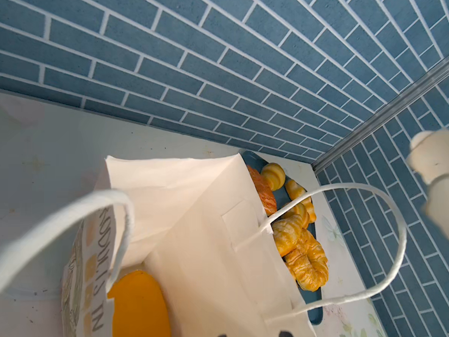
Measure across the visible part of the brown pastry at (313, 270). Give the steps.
Real size ≈ 10.5 cm
Endpoints: (296, 246), (323, 284)
Apparent size = √((323 − 296)² + (284 − 246)²) = 47 px
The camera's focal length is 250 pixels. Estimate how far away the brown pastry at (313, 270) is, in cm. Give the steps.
Depth = focal length × real size ÷ apparent size = 250 × 10.5 ÷ 47 = 55.9 cm
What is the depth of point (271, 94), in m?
0.61
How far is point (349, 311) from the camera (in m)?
0.72
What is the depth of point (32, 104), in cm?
41.4
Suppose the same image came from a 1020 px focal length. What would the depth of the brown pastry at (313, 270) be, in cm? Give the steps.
Depth = focal length × real size ÷ apparent size = 1020 × 10.5 ÷ 47 = 227.9 cm
